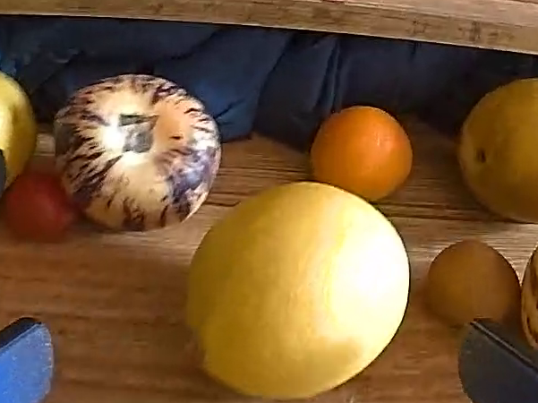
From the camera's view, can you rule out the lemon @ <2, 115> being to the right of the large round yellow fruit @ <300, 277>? Yes.
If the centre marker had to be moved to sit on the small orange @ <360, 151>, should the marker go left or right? Right.
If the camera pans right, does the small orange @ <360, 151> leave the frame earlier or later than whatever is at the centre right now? Later.
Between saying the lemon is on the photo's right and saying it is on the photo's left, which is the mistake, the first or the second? The first.
